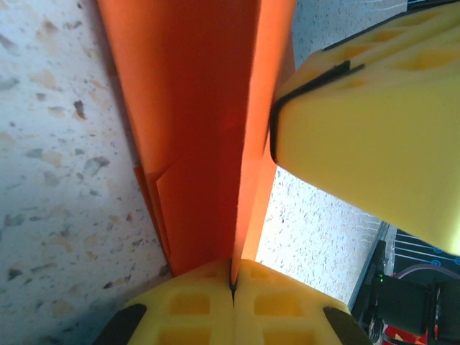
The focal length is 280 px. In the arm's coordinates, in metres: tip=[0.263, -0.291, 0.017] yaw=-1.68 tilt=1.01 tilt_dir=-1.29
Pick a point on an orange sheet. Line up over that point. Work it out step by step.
Orange sheet: pixel (197, 61)
Spot straight below the gripper: (213, 267)
Gap right in the image ≈ -0.016 m
Gap up in the image ≈ 0.066 m
Image right, in the arm's axes = (cos(yaw), sin(yaw)) = (cos(-1.68), sin(-1.68)) = (-0.109, -0.994)
Image up, in the arm's axes = (-sin(yaw), cos(yaw)) = (0.994, -0.109)
Move = gap right × image right + gap up × image up = -0.016 × (-0.109, -0.994) + 0.066 × (0.994, -0.109) = (0.067, 0.009) m
Target = tip + move = (0.263, -0.291) + (0.067, 0.009) = (0.330, -0.282) m
Length of the move = √(0.067² + 0.009²) = 0.068 m
Already lined up (within 0.02 m)? 0.068 ≥ 0.02, so no
